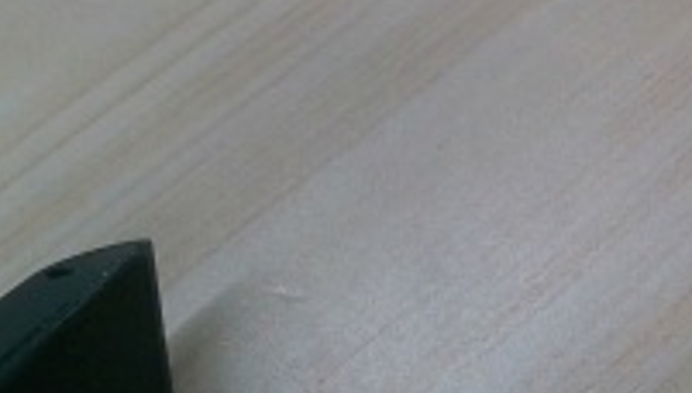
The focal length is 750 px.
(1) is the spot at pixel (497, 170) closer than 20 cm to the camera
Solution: Yes
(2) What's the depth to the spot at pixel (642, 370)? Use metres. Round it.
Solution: Approx. 0.08 m
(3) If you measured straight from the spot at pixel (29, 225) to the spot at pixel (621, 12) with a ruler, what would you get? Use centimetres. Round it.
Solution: Approx. 8 cm
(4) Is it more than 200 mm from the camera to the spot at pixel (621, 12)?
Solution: No
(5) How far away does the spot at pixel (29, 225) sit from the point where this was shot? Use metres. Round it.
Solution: Approx. 0.09 m
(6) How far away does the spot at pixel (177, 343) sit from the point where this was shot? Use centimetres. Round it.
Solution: Approx. 8 cm
